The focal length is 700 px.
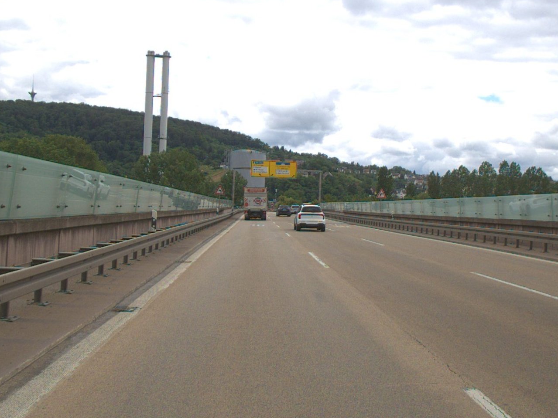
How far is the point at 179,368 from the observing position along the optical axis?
6775 mm

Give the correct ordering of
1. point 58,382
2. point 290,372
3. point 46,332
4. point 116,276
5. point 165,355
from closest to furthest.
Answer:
point 58,382, point 290,372, point 165,355, point 46,332, point 116,276

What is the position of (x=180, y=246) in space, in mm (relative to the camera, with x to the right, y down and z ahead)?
(-3556, 1281, 25372)

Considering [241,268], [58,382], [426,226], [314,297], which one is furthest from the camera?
[426,226]

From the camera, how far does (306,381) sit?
6247 mm

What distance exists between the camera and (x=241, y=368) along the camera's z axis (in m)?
6.76

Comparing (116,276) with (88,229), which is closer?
(116,276)

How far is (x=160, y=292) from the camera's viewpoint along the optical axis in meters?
12.6

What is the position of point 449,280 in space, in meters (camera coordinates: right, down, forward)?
(3.77, 1.50, 15.65)

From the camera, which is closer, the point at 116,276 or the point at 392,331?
the point at 392,331

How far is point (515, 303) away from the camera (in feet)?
39.0

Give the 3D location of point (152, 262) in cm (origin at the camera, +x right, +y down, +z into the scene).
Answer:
(-325, 130, 1808)

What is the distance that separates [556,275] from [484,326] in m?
8.68

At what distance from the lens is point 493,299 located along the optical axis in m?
12.3

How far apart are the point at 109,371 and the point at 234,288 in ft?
22.5

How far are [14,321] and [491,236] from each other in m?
24.6

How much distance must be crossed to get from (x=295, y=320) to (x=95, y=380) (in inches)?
156

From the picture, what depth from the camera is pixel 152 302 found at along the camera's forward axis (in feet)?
36.9

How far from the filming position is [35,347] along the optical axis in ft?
23.6

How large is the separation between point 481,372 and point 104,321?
4.95 m

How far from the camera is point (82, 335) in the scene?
8.22 meters

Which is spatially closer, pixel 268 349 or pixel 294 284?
pixel 268 349

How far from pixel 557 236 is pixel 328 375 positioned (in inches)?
872
